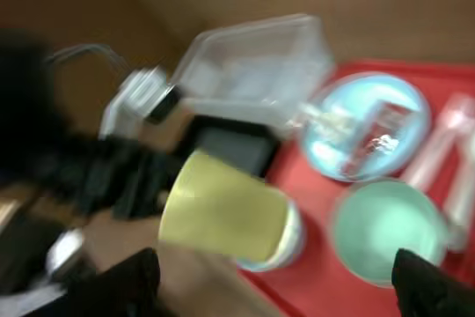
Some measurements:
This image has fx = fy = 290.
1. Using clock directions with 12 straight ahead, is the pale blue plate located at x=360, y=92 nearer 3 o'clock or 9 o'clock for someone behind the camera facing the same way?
3 o'clock
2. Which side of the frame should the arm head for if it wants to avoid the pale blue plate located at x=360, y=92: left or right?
left
